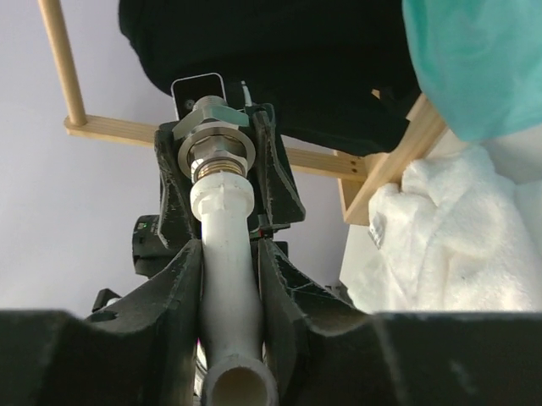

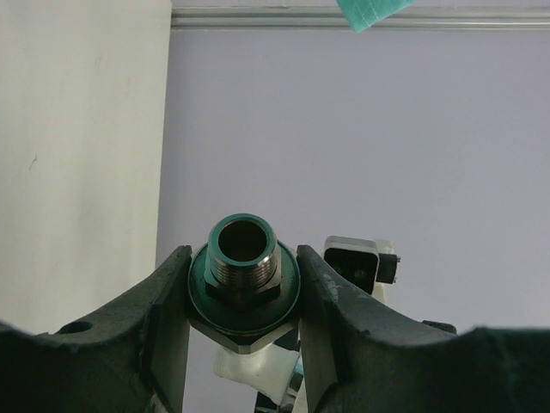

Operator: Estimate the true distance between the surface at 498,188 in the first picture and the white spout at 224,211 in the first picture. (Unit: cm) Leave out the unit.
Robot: 27.4
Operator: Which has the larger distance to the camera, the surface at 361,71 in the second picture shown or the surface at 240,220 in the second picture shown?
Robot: surface at 361,71 in the second picture shown
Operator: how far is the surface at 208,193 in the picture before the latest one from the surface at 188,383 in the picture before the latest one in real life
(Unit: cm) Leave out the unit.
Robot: 7.6
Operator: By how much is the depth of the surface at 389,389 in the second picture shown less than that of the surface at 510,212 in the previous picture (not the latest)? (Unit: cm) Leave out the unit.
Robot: 24.9
